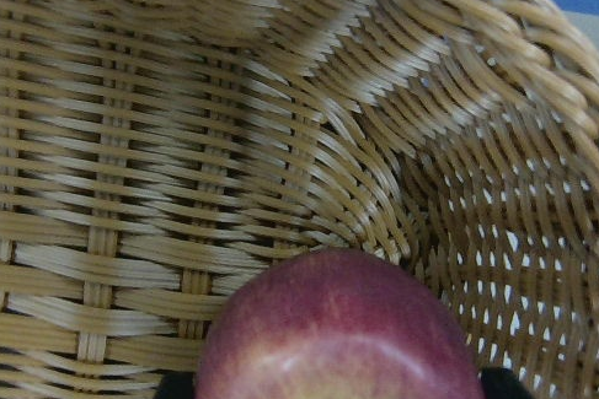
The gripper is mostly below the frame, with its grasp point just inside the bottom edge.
In the camera picture, the vertical way to aim at the red apple at (338, 359) is up.
